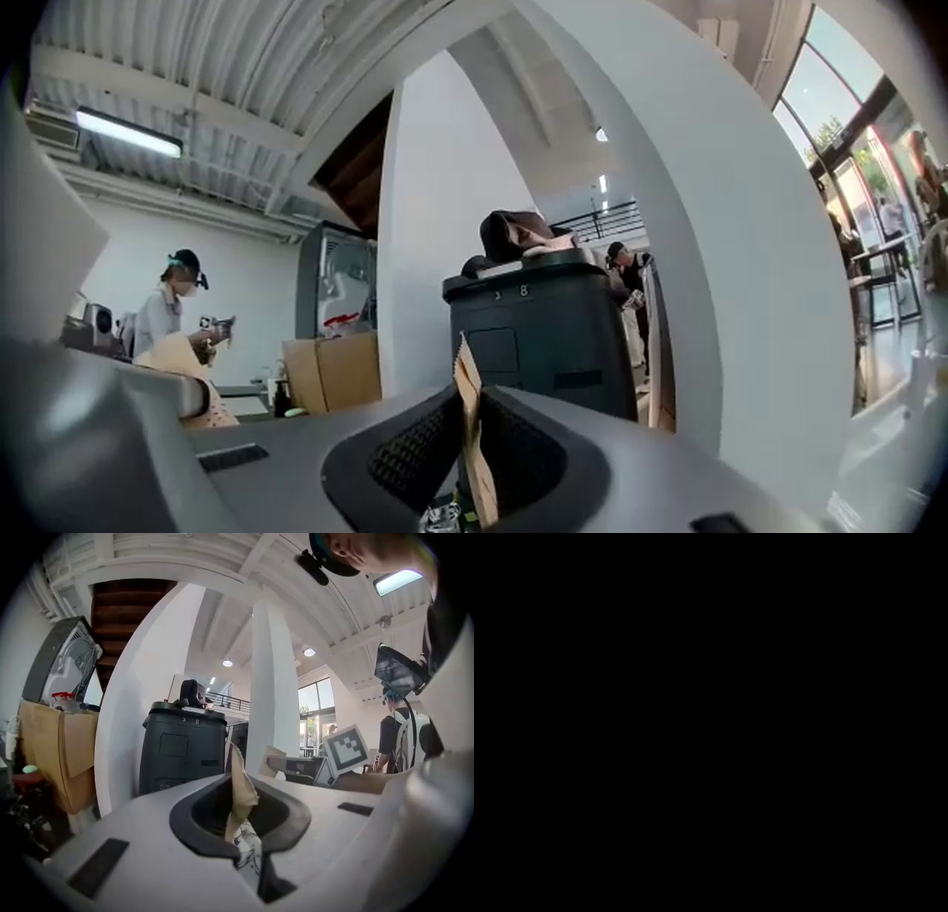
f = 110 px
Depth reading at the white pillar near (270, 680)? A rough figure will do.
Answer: 56cm
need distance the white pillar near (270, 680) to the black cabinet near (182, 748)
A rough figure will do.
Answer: 62cm
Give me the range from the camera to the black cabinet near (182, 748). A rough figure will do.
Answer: 59cm
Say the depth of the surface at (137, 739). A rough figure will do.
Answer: 70cm
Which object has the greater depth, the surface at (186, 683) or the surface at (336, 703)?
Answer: The surface at (336, 703)
